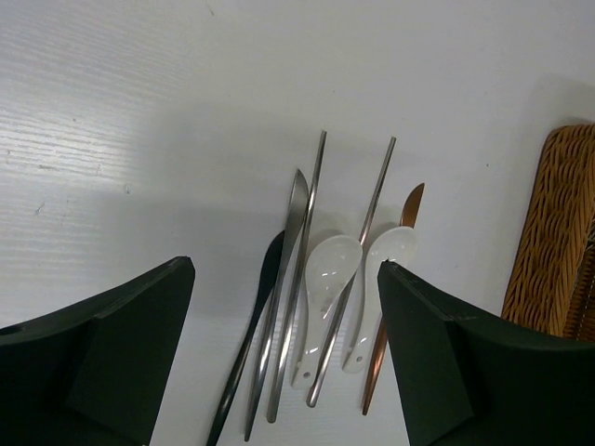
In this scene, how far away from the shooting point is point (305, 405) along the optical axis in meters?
0.30

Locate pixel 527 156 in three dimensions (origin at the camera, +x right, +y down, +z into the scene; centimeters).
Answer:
(22.4, -6.8, 35.2)

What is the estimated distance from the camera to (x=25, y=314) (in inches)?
8.60

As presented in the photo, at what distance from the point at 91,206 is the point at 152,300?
14.1 centimetres

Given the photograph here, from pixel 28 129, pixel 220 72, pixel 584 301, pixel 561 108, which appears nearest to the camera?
pixel 28 129

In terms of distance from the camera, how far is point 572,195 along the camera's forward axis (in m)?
0.32

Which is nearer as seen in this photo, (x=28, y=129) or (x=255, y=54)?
(x=28, y=129)

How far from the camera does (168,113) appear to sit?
22.9 cm

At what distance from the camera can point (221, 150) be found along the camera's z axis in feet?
0.80

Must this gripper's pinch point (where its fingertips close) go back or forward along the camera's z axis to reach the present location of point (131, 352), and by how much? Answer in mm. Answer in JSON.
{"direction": "back", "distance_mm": 51}

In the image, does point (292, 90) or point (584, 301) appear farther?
point (584, 301)

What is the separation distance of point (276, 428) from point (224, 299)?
4.88 inches

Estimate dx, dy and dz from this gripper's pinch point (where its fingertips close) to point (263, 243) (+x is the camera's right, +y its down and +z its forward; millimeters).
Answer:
(-19, -4, 117)

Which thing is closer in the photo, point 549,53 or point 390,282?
point 390,282

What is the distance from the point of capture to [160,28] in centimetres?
21.9

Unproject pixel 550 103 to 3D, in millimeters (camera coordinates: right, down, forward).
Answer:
(247, -120, 351)

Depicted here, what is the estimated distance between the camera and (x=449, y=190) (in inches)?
12.72

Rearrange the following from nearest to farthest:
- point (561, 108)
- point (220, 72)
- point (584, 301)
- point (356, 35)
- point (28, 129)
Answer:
point (28, 129), point (220, 72), point (356, 35), point (561, 108), point (584, 301)

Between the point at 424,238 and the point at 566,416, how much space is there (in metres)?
0.28

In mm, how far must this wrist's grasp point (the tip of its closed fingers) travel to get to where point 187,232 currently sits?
118

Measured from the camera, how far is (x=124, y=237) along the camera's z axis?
0.23 metres

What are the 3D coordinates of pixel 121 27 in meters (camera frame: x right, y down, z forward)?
(-0.103, -0.117, 0.212)

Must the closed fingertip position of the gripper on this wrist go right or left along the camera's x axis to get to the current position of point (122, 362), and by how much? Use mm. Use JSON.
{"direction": "left", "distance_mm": 39}

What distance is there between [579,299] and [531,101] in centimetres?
23.6

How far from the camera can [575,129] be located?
336mm

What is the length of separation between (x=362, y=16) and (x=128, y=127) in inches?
7.19

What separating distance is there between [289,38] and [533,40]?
23.9 cm
